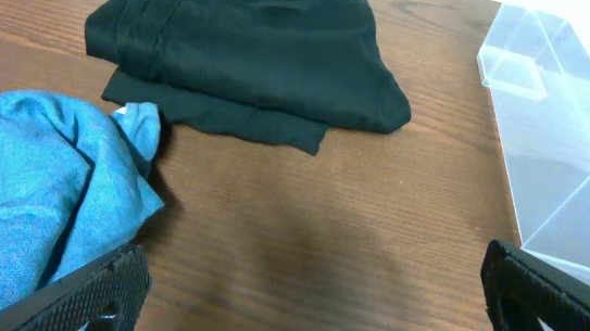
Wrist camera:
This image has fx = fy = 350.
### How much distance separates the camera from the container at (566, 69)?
Roughly 9.3 in.

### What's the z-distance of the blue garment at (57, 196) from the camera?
It's roughly 6.5 in from the lens.

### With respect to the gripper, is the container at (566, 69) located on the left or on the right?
It's right for the container at (566, 69).

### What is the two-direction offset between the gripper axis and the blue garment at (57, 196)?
Move the gripper 4.6 in to the left and 1.0 in down.

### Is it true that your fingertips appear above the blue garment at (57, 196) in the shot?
No.

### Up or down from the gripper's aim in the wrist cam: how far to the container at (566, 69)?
Go 0.3 in up.

